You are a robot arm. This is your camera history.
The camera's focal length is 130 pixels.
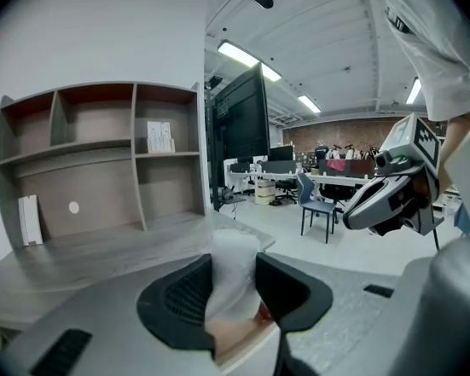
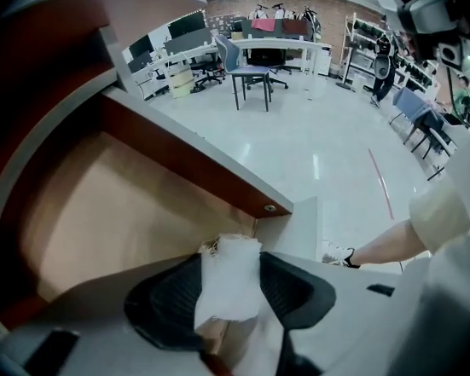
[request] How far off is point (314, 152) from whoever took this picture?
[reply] 950 mm.
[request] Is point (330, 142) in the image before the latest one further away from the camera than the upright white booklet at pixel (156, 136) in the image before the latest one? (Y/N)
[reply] Y.
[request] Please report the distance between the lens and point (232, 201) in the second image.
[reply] 145 mm.
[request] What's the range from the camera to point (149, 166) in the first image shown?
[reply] 497 mm.
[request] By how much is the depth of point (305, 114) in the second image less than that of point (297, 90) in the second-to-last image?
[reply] 1436 mm.
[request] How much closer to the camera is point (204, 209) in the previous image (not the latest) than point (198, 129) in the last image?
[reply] 727 mm.
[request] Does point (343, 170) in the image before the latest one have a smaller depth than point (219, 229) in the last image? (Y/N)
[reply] N.
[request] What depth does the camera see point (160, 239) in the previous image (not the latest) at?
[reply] 353 mm.
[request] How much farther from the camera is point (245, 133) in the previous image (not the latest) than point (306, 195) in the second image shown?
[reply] 168 mm.
